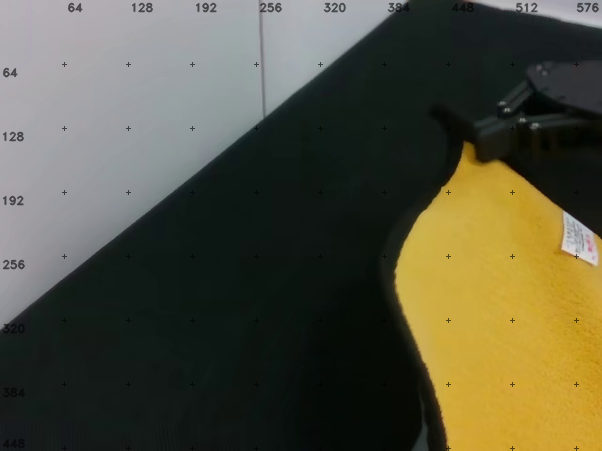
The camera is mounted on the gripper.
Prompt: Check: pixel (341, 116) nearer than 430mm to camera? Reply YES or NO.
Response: NO

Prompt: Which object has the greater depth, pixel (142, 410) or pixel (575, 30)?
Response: pixel (575, 30)

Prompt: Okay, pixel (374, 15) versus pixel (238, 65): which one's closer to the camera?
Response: pixel (238, 65)

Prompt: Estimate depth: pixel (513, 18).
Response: 743mm

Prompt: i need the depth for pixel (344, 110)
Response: 560mm

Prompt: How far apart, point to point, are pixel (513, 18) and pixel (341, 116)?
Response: 347mm

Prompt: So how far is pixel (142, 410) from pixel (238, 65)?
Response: 283mm

